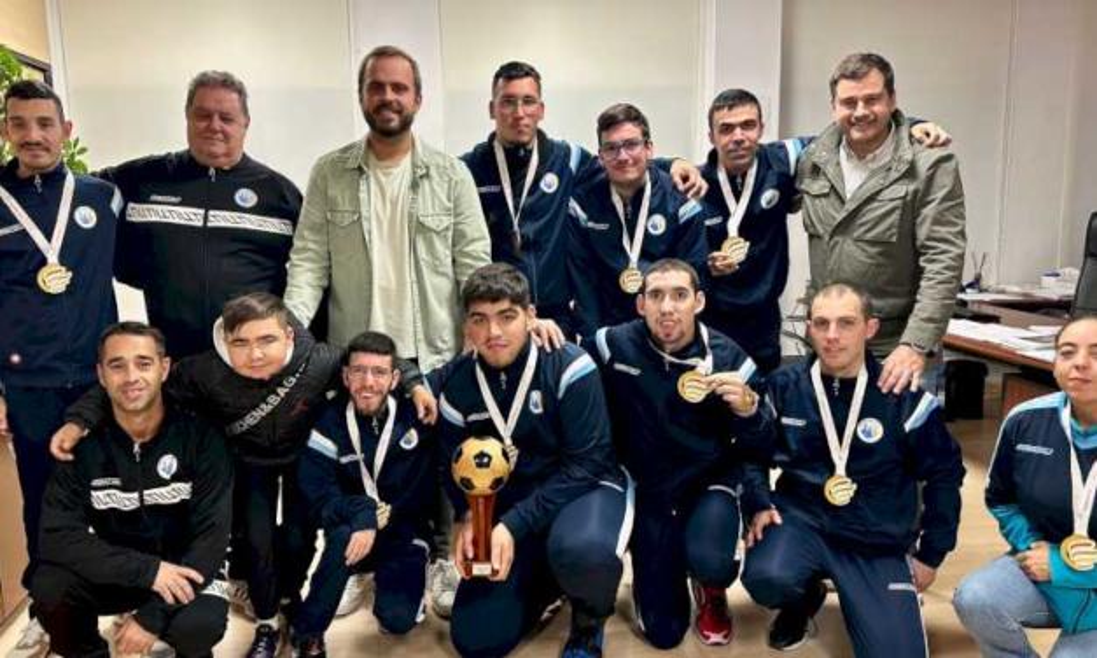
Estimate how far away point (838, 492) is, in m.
2.631
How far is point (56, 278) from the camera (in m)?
2.666
